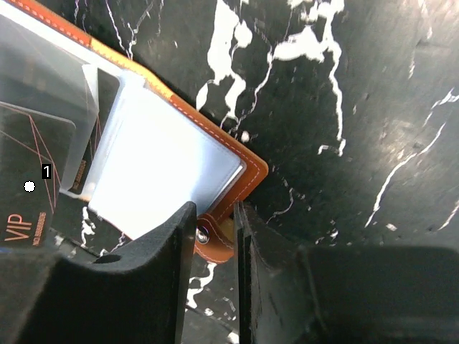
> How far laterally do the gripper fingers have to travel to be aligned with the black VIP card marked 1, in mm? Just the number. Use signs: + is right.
-87
